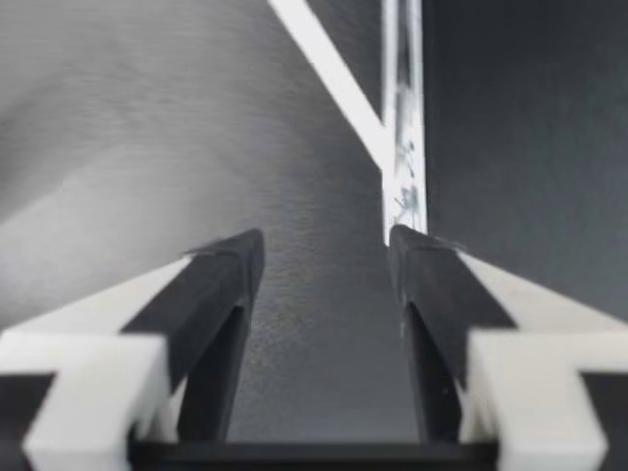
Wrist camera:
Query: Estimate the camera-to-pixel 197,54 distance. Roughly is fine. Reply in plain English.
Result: It's roughly 206 millimetres from the lens.
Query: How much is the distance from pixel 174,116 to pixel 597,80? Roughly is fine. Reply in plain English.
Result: Close to 139 millimetres.
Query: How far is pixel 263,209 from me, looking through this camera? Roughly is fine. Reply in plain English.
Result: Approximately 237 millimetres.
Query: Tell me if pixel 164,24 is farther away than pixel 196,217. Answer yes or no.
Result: No
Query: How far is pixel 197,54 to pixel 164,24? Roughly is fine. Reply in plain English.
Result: 14 millimetres
